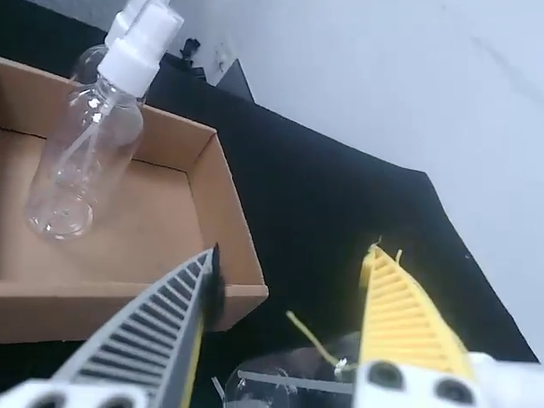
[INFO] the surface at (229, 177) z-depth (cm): 30.7
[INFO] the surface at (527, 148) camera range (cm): 63.5
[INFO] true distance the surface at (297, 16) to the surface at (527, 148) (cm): 75.7
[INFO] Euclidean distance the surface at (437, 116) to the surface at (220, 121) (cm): 49.1
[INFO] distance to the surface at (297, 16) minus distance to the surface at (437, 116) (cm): 38.0
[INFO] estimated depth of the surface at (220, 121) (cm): 45.2
